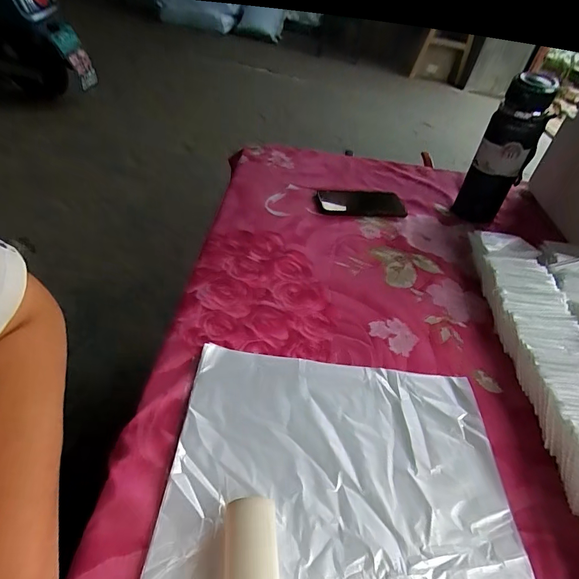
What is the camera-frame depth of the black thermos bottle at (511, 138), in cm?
64.1
